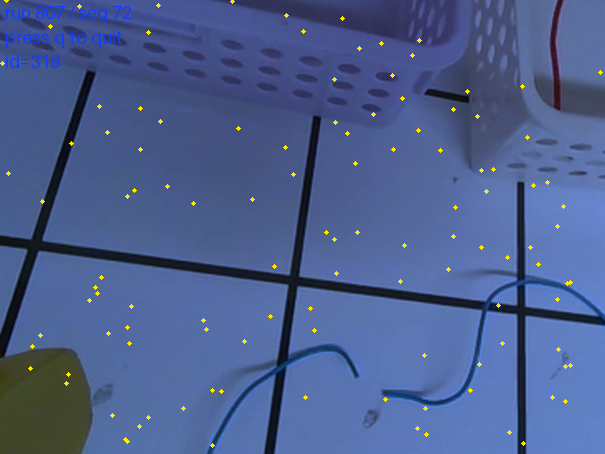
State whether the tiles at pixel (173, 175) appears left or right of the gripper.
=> Left
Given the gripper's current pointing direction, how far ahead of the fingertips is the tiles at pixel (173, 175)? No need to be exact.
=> 168 millimetres
